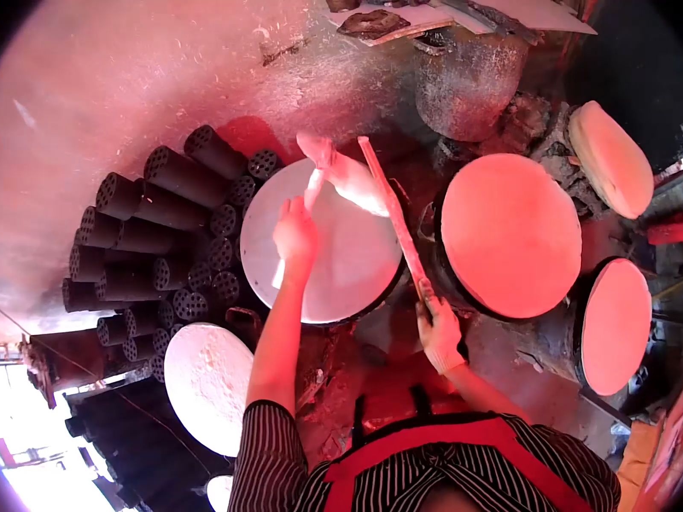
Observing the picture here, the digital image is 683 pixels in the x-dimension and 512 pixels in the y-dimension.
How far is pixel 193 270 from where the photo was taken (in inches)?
29.07

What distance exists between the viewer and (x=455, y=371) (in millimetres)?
403

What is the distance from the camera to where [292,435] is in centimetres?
29.1

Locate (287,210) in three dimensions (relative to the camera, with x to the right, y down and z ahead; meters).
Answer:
(-0.096, -0.082, 0.457)

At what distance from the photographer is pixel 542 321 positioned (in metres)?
0.66

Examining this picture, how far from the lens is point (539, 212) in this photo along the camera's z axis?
483 mm

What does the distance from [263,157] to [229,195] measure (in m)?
0.16

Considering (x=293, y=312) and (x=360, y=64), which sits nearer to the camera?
(x=293, y=312)

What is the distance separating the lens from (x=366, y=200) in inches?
20.81

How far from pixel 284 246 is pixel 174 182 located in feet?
1.34

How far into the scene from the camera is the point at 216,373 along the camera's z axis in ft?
1.80

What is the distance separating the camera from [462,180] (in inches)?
20.66

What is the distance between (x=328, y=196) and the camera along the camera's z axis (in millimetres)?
563

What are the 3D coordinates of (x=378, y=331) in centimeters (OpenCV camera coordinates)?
(20.0, 40.8, 136.6)

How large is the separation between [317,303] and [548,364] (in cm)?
79.8

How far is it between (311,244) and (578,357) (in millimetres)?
714

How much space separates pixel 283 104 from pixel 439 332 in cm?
87.2

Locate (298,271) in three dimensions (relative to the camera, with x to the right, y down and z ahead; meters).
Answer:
(-0.073, 0.026, 0.436)

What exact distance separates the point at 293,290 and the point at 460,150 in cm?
89.3
